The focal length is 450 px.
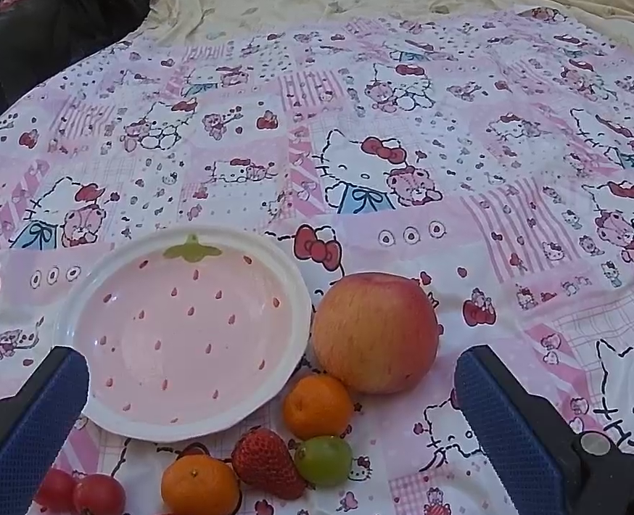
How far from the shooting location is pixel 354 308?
0.262m

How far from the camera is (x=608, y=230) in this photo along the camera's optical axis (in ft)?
1.113

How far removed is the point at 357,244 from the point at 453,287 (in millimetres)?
86

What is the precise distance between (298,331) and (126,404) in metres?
0.133

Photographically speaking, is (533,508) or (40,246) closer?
(533,508)

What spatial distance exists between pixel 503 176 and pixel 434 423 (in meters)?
0.260

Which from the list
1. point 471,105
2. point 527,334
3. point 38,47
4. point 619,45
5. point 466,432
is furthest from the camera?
point 38,47

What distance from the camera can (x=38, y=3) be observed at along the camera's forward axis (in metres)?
0.725

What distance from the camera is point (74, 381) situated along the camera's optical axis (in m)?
0.099

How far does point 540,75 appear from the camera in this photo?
574mm

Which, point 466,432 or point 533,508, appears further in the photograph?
point 466,432

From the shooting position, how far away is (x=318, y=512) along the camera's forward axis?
0.740 ft

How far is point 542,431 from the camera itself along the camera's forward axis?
77 millimetres

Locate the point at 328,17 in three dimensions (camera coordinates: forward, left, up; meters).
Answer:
(0.874, -0.034, 0.520)

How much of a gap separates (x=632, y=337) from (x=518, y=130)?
287 millimetres

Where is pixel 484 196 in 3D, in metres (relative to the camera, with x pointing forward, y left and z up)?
(0.390, -0.156, 0.053)

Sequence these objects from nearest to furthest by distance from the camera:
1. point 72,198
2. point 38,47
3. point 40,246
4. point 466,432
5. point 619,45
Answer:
point 466,432
point 40,246
point 72,198
point 619,45
point 38,47

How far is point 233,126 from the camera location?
1.730ft

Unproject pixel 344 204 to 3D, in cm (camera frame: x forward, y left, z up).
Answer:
(40.1, -2.5, 4.8)

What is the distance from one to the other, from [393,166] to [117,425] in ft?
1.118

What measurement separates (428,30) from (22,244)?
761 millimetres

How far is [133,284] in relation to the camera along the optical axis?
36.2 centimetres

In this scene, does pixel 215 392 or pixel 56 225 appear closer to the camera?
pixel 215 392
